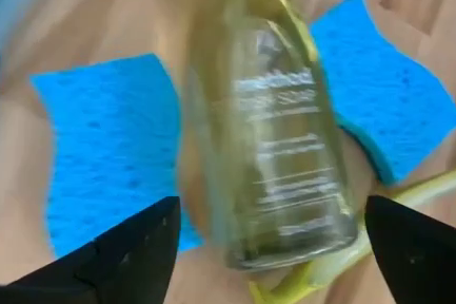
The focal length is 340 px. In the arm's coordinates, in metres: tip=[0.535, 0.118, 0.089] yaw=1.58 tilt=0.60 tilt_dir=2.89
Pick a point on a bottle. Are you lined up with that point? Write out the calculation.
Bottle: pixel (266, 160)
Spot straight below the gripper: (262, 210)
Offset right in the picture: about 0.001 m
Offset up in the picture: about 0.019 m
Picture right, in the arm's axes = (cos(yaw), sin(yaw)) = (cos(1.58), sin(1.58)) = (-0.009, 1.000)
Picture up, in the arm's axes = (-sin(yaw), cos(yaw)) = (-1.000, -0.009)
Move = offset right * picture right + offset up * picture up = 0.001 * (-0.009, 1.000) + 0.019 * (-1.000, -0.009) = (-0.019, 0.001) m
New position = tip + move = (0.535, 0.118) + (-0.019, 0.001) = (0.516, 0.119) m
Distance to move = sqrt((-0.019)^2 + 0.001^2) = 0.019 m
Lined up (within 0.02 m)? 0.019 < 0.02, so yes
